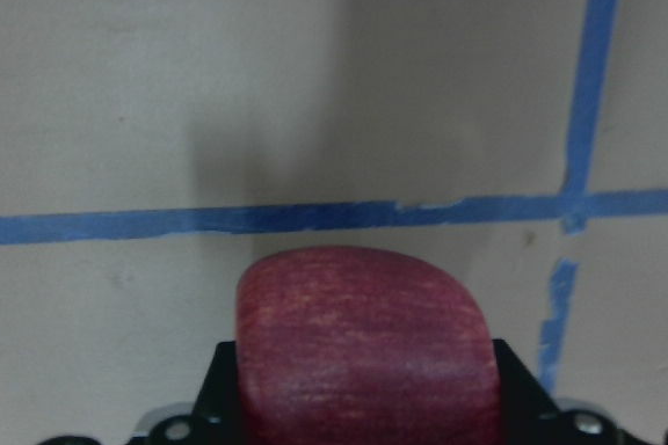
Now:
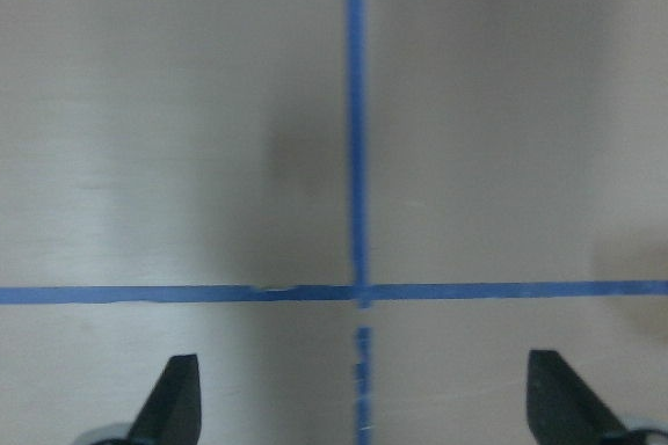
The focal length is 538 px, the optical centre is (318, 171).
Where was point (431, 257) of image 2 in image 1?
out of view
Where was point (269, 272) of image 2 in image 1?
[422, 178]
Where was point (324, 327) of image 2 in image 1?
[507, 265]
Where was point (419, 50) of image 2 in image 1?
out of view
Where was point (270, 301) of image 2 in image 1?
[422, 226]
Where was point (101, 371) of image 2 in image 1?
[147, 344]
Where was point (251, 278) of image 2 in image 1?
[390, 188]
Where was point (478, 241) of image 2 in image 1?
out of view
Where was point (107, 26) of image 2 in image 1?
out of view
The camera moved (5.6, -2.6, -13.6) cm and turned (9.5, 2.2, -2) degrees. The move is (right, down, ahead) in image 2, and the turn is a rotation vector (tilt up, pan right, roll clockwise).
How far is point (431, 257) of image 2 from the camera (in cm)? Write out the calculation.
In image 1: out of view, so can't triangulate
Depth ≈ 32.2 cm
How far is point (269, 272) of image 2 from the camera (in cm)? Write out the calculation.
In image 1: (422, 178)
Lens distortion: small
Corrected for the turn = (422, 178) rotated by (-9.5, -2.2, 2) degrees = (400, 271)
Shift in x = 400 - 269 = 131 px
Pixels from centre = 400 - 318 = 82 px
Depth = (focal length * move right - pixels from centre * move ahead) / shift = (538 * 5.6 - 82 * (-13.6)) / 131 = (3012.8 - (-1115.2)) / 131 = 4128 / 131 = 31.5 cm
